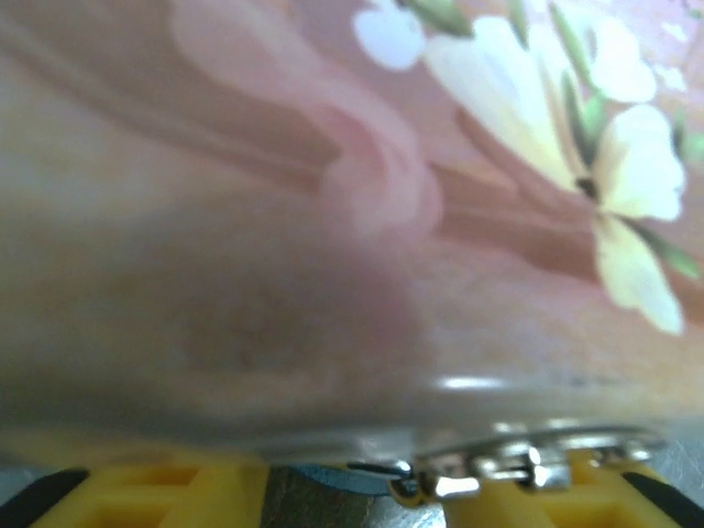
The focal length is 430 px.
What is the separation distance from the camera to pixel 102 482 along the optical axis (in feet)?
0.200

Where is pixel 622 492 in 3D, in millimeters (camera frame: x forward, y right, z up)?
(58, 37, -31)

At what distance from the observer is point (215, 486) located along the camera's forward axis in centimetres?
6.1

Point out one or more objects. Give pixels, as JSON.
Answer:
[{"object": "padlock", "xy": [325, 474]}]

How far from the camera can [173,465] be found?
72 mm

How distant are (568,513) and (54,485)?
0.071 metres

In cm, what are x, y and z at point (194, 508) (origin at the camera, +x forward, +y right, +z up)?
(5.5, -2.0, -3.1)

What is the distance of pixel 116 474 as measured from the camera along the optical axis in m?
0.064

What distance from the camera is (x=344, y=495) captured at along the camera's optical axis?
100 mm

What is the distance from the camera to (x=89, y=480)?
2.43 inches

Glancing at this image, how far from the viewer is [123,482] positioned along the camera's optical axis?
62mm

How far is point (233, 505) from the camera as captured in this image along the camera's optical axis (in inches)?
2.53
